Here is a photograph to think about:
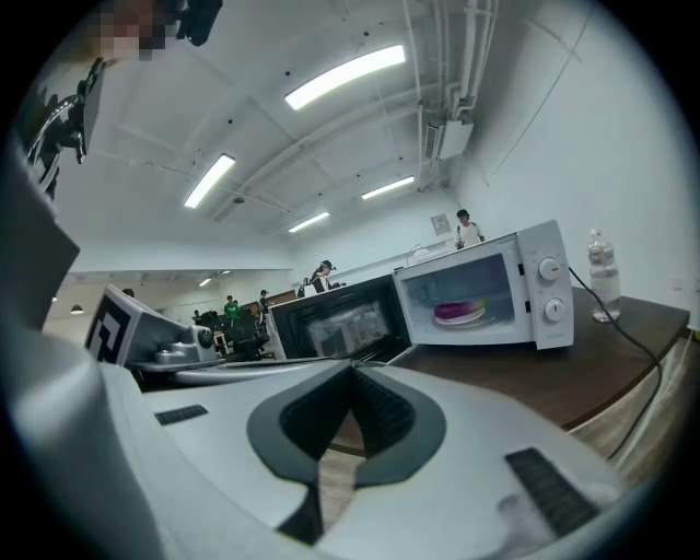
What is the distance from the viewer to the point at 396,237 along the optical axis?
14.424ft

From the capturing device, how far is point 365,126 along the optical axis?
7.033 ft

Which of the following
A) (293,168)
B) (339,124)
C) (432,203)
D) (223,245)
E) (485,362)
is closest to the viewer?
(485,362)

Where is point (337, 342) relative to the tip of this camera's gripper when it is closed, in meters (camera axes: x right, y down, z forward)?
(-0.027, 0.107, 0.272)

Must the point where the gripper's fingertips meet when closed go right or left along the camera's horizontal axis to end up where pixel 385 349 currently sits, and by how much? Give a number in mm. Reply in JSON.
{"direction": "right", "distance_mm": 102}

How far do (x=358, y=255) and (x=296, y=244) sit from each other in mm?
2145

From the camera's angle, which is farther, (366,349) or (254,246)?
(254,246)

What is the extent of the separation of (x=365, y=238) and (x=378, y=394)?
4.71 metres

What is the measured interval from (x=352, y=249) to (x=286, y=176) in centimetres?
259.2

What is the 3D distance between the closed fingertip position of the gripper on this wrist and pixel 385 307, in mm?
375

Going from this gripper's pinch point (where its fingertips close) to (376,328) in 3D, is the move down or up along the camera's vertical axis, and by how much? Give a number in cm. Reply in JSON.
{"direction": "down", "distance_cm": 9.3}

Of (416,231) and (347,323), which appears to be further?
(416,231)

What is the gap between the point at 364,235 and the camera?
182.74 inches

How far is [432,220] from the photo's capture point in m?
4.12

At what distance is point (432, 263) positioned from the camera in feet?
1.28

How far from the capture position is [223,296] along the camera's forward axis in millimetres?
4093

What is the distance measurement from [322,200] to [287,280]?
2848 mm

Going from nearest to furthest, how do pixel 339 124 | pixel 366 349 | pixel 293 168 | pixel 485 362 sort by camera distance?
pixel 485 362 < pixel 366 349 < pixel 339 124 < pixel 293 168

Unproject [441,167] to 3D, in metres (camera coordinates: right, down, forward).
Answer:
(2.163, -2.609, 3.272)

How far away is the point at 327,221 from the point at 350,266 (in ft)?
5.23

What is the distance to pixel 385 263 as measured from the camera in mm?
4461

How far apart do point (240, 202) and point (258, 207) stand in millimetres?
630

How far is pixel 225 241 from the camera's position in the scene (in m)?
3.53

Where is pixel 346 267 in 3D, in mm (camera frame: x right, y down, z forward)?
(-153, -255, 4785)

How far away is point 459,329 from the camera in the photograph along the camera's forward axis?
1.264 feet

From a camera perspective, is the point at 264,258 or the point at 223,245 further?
the point at 264,258

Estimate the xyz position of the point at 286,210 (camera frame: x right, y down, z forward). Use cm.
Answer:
(-169.9, -170.7, 396.6)
